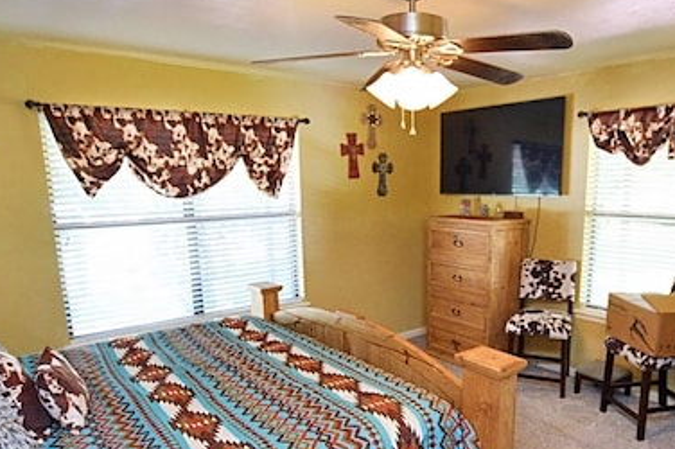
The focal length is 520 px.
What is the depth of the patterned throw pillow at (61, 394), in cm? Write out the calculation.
Endpoints: (38, 359), (86, 423)
True span ≈ 26.6 cm
Span in pixels = √((86 − 38)² + (423 − 359)²) = 80 px
Depth = focal length × true span ÷ span in pixels = 520 × 26.6 ÷ 80 = 172.9 cm
